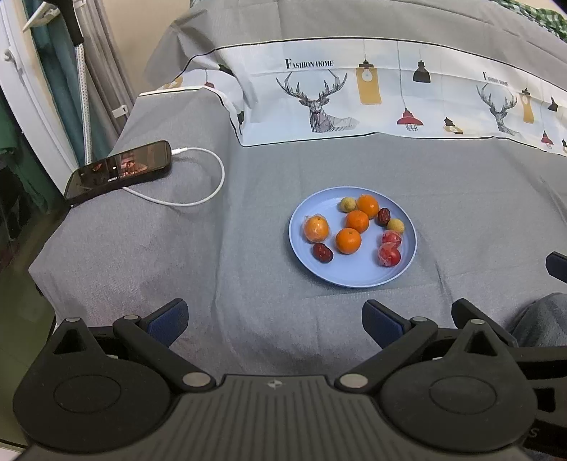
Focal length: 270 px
<question>Give a pixel on a black phone, and its distance along the optical axis in mm. If it isn't there, say can't see it.</question>
<answer>119,171, 304 mm</answer>
<question>Depth of the light blue plate from the viewer? Use mm. Answer in a sentence. If it isn't there, say can't see it.</question>
<answer>It's about 368 mm away.</answer>
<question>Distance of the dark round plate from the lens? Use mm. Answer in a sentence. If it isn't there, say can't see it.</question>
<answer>can't see it</answer>
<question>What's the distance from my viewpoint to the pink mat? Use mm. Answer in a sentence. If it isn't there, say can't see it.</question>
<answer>can't see it</answer>
